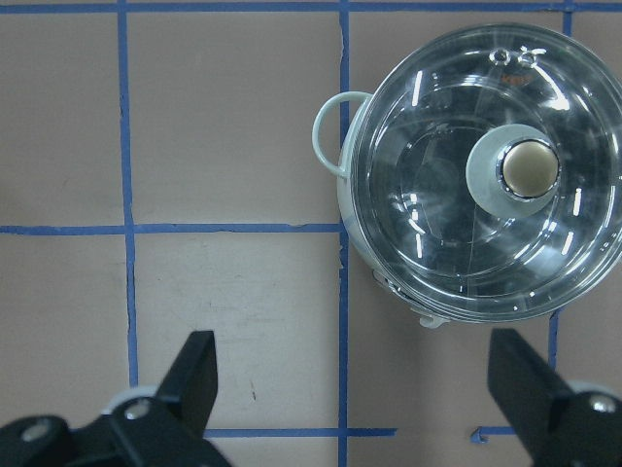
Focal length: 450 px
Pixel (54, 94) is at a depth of 50 cm.
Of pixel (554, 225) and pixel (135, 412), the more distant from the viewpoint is pixel (554, 225).
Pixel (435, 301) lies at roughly 38 cm from the camera.
